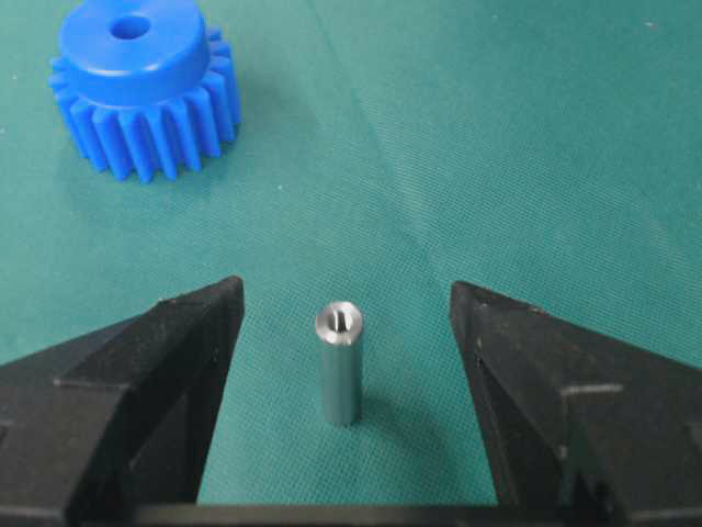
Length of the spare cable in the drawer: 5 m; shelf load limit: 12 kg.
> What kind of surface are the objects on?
A green, finely textured mat or cloth
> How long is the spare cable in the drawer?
5 m
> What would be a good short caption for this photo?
Gripper poised around a small metal cylinder
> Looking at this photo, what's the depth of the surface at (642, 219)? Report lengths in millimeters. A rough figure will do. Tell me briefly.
The camera is 250 mm from the surface at (642, 219).
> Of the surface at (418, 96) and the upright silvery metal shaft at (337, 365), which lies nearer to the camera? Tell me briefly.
The upright silvery metal shaft at (337, 365), I think.
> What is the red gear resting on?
The gear is blue; it's on a green surface.
